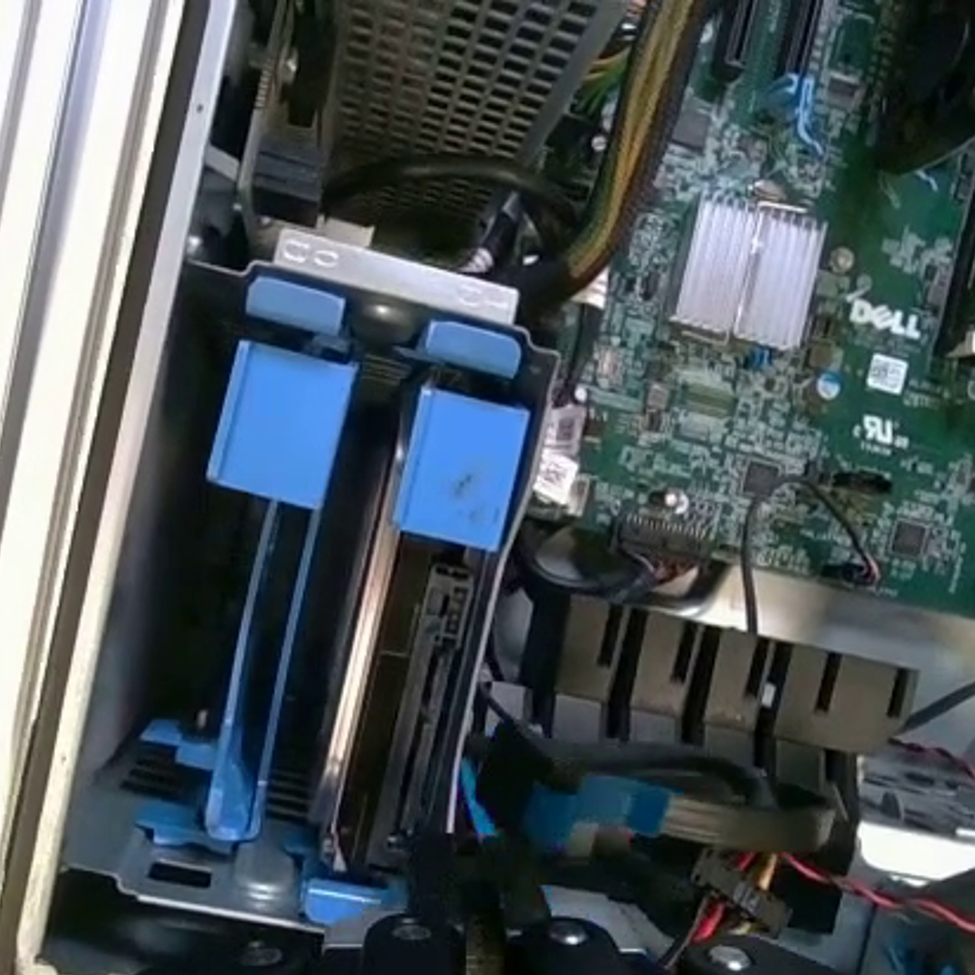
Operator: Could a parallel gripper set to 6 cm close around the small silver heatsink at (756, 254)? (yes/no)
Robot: yes
